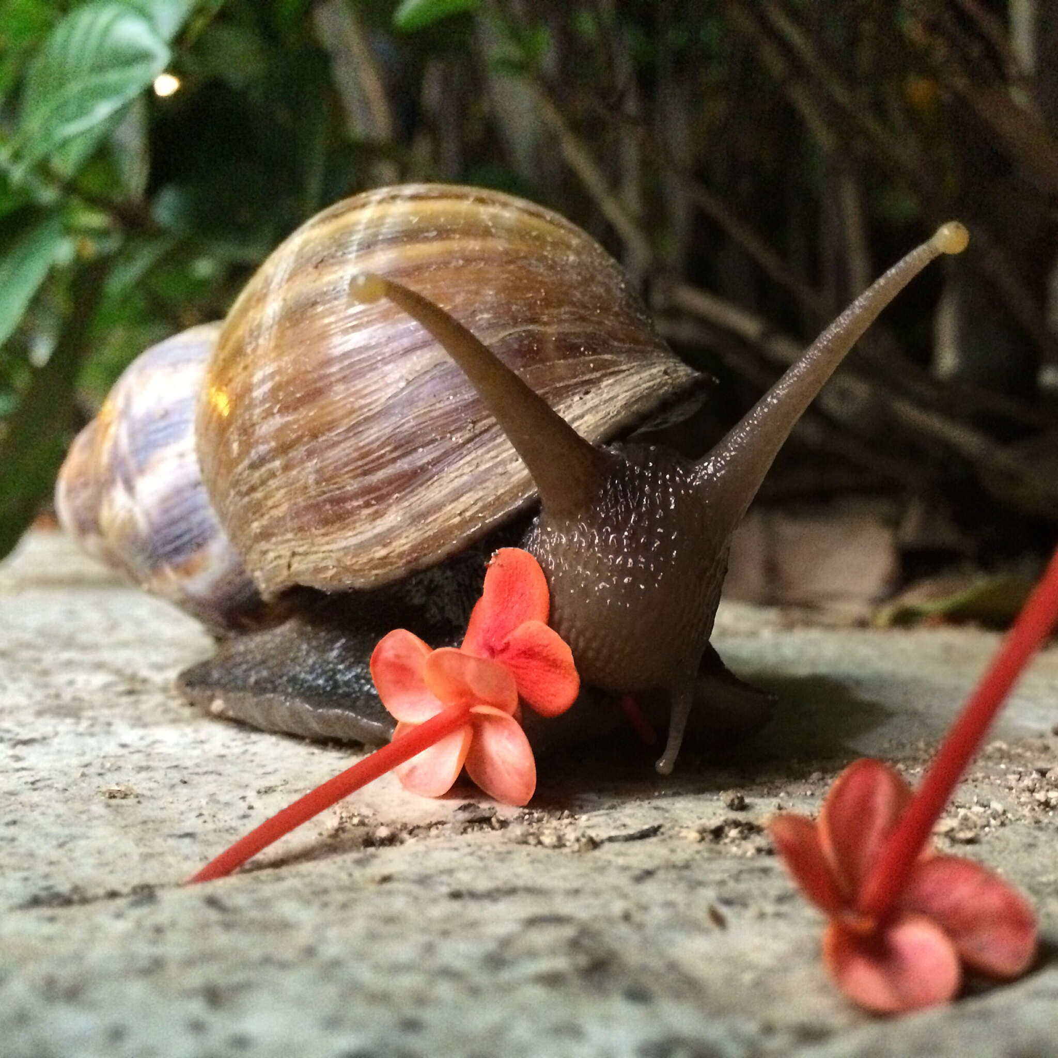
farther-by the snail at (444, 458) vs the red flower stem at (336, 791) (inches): 1
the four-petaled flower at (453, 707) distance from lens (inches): 6
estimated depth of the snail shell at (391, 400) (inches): 6
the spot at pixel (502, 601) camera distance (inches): 6
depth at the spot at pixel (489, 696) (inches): 6
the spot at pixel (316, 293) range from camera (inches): 7
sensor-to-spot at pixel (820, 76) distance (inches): 9
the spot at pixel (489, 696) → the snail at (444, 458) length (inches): 1
